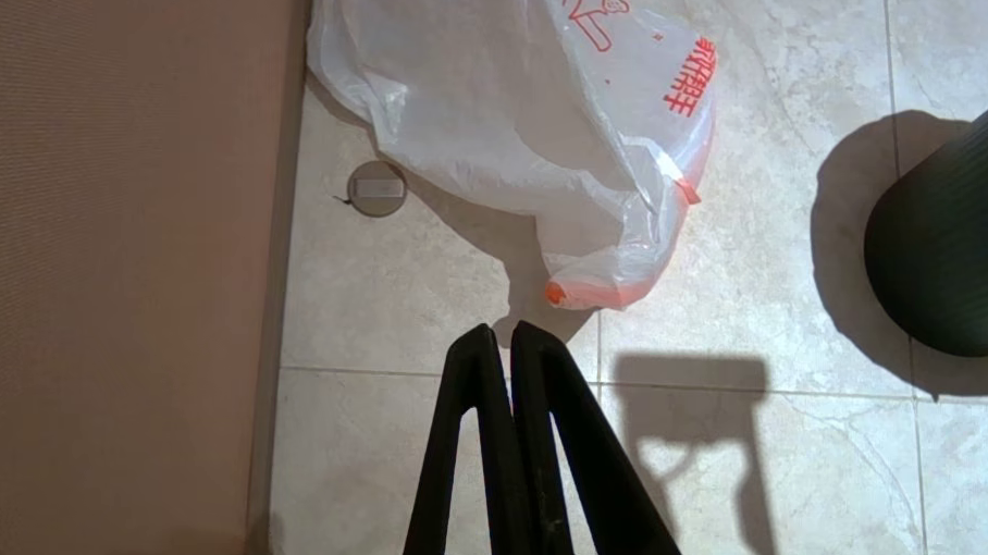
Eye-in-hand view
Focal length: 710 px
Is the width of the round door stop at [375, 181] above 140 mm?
No
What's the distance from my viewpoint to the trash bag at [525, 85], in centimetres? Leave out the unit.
56.2
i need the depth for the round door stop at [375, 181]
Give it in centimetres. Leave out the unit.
71.4
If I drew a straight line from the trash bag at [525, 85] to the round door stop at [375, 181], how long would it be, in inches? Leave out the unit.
8.0
